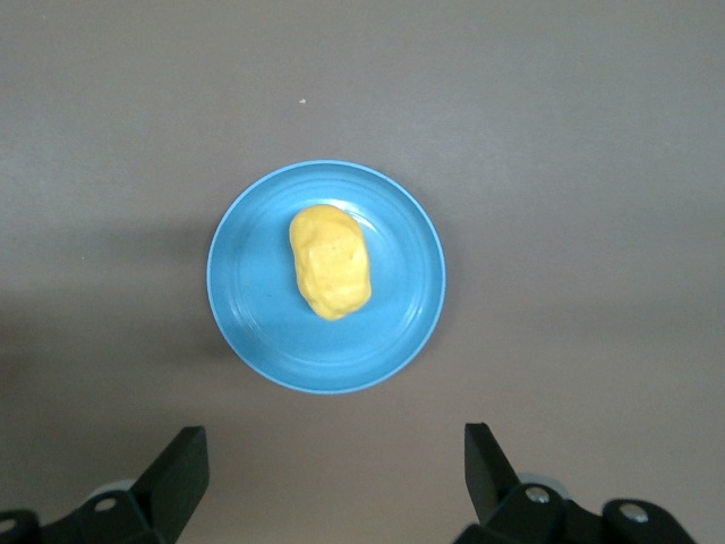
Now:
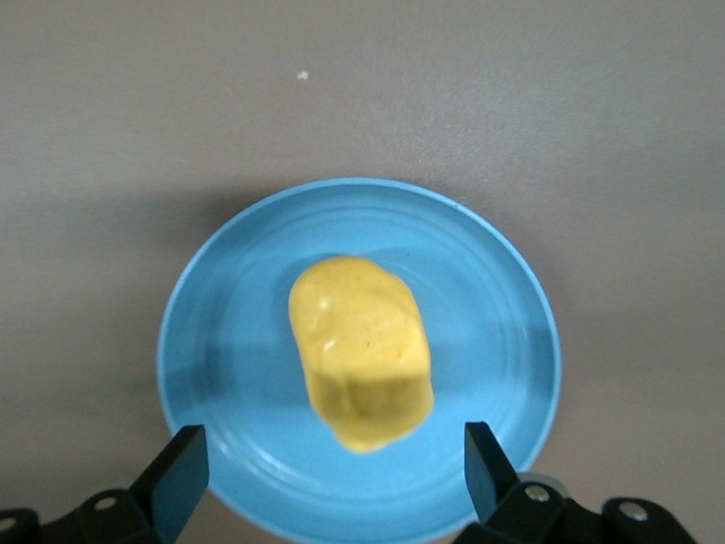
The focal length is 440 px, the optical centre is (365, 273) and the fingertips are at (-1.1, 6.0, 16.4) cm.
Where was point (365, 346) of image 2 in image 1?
[332, 249]
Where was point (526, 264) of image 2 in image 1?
[425, 214]
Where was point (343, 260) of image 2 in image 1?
[322, 205]
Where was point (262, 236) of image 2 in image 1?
[273, 194]
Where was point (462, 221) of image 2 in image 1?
[391, 189]
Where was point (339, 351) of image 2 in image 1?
[318, 252]
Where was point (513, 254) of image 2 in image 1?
[418, 208]
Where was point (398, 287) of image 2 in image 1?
[351, 220]
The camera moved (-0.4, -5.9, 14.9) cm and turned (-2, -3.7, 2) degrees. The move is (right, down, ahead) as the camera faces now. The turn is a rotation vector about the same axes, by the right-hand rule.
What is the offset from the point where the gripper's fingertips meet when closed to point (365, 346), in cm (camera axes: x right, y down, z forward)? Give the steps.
Match in image 1: (332, 249)
Lens distortion: small
Corrected for the turn = (332, 249) rotated by (2, 3.7, -2) degrees = (359, 234)
Disparity in y = 234 - 346 = -112 px
Pixels from centre = 234 - 273 = -39 px
Depth = (focal length * move down - pixels from centre * move ahead) / disparity = (440 * (-5.9) - (-39) * 14.9) / (-112) = (-2596 - (-581.1)) / (-112) = -2014.9 / (-112) = 18.0 cm
Right of the camera = (x - centre x) * depth / focal length = (365 - 365) * 18.0 / 440 = 0.0 cm
Down from the camera = (y - centre y) * depth / focal length = (346 - 273) * 18.0 / 440 = 3.0 cm
From the fingertips = (right, down, depth) - fingertips = (0.0, 3.0, 18.0) - (-1.1, 6.0, 16.4) = (1.1, -3.0, 1.6) cm
Between the fingers? no
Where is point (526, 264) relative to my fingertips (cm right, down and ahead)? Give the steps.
Match in image 1: (425, 214)
Lens distortion: small
Corrected for the turn = (425, 214) rotated by (2, 3.7, -2) degrees = (452, 195)
Disparity in x = 452 - 526 = -74 px
Pixels from centre = 452 - 365 = 87 px
Depth = (focal length * move right - pixels from centre * move ahead) / disparity = (440 * (-0.4) - 87 * 14.9) / (-74) = (-176 - 1296.3) / (-74) = -1472.3 / (-74) = 19.9 cm
Right of the camera = (x - centre x) * depth / focal length = (526 - 365) * 19.9 / 440 = 7.3 cm
Down from the camera = (y - centre y) * depth / focal length = (264 - 273) * 19.9 / 440 = -0.4 cm
From the fingertips = (right, down, depth) - fingertips = (7.3, -0.4, 19.9) - (-1.1, 6.0, 16.4) = (8.4, -6.4, 3.5) cm
Between the fingers? no
